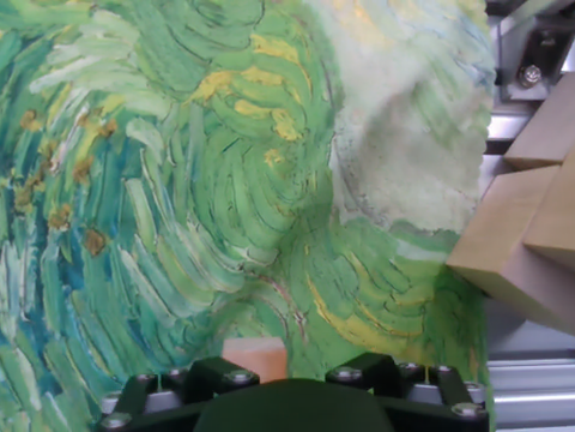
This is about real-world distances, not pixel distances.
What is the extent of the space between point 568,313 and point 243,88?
0.653ft

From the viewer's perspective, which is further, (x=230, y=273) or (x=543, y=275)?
(x=230, y=273)

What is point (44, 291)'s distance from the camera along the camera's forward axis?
28.4cm

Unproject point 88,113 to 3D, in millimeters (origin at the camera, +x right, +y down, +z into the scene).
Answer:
(-105, -54, 289)

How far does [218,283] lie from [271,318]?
3.5 centimetres

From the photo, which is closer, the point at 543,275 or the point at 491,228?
the point at 543,275

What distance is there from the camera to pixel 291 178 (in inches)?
11.54

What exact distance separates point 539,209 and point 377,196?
8.6 cm

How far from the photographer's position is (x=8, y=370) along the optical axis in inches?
11.14

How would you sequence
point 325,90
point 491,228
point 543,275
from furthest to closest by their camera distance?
point 325,90 > point 491,228 > point 543,275

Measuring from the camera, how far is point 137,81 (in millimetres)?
292

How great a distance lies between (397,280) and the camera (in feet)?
0.997

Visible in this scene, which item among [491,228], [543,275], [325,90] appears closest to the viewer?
[543,275]

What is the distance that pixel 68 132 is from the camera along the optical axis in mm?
288

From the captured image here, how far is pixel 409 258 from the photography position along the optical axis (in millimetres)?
305

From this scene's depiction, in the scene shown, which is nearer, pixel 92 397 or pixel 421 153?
pixel 92 397

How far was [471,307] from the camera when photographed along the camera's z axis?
309mm

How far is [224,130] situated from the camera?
29.6cm

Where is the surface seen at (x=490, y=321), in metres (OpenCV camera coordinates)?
(0.117, 0.061, 0.311)

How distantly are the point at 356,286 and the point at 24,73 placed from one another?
0.686 feet

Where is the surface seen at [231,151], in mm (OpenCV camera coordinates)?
(-30, -35, 296)

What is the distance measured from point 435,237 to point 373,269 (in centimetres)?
4.1

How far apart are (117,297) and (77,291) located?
2.1 cm
